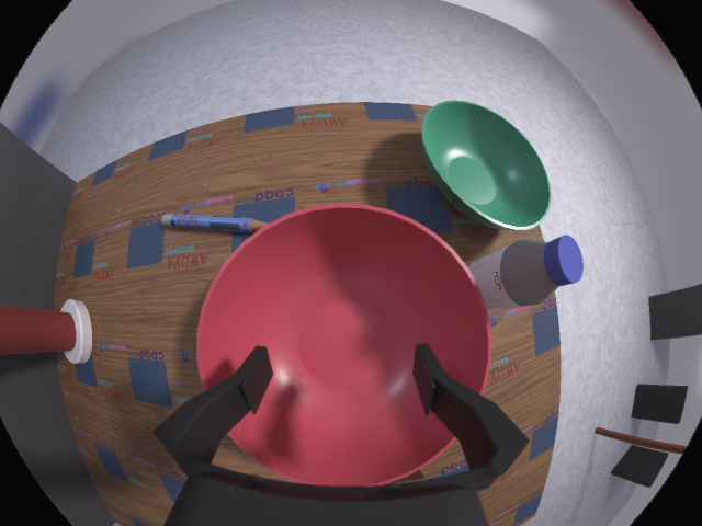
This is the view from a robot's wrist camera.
Query: Looking at this photo, what's the depth of the bottle seen at 527,272? Answer in centimetres. Reply in plain English.
Result: The distance between the camera and the bottle seen at 527,272 comes out to 12.3 centimeters.
Query: Please report the distance between the lens and the surface at 142,363. Answer in centimetres. Reply in plain English.
Result: The depth of the surface at 142,363 is 17.2 centimeters.
Query: Which is more close to camera, the bowl seen at 343,341 or the surface at 364,100? Reply in plain English.
Result: Of the two, the bowl seen at 343,341 and the surface at 364,100, the one nearest the camera is the bowl seen at 343,341.
Query: In this photo, does the marker seen at 213,223 lie less than 9 centimeters from the point the shot was taken from?
Result: No.
Query: The surface at 429,43 vs the surface at 490,147: is the first one nearer the camera?
Result: No.
Query: If I drew a straight line from the bottle seen at 527,272 to the bowl seen at 343,341, how long would it be? Answer in centimetres. Reply in plain English.
Result: Going straight from the bottle seen at 527,272 to the bowl seen at 343,341 covers 15.0 centimeters.
